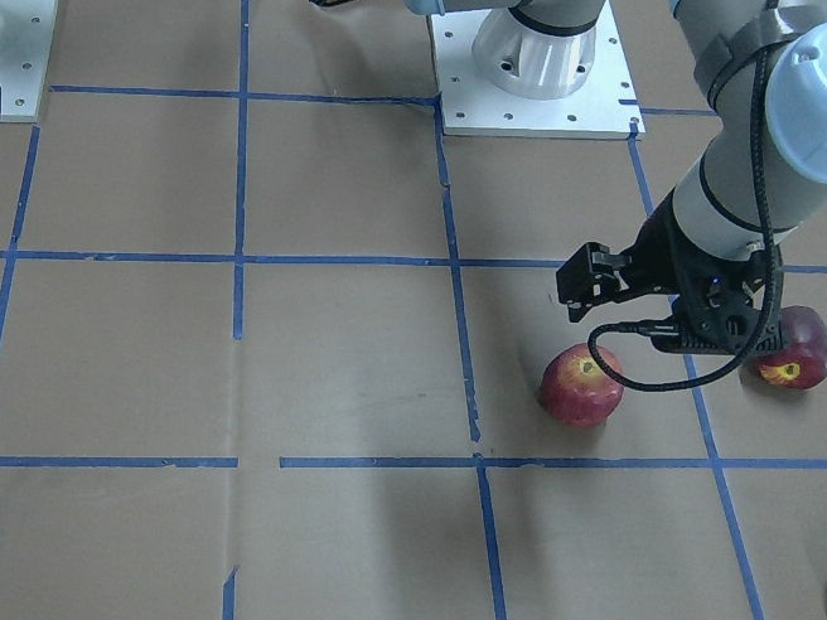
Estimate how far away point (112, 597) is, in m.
0.785
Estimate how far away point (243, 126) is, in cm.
106.6
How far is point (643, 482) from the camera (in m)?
0.865
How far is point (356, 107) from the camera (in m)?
1.091
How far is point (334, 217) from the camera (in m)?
1.004
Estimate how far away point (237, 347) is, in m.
0.914
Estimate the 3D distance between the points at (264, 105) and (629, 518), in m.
0.634
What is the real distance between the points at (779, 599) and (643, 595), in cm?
12.8
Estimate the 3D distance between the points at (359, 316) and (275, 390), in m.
0.125
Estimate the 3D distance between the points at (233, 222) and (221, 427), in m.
0.252
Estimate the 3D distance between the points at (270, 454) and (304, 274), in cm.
21.5
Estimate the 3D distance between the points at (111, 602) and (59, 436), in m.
0.172
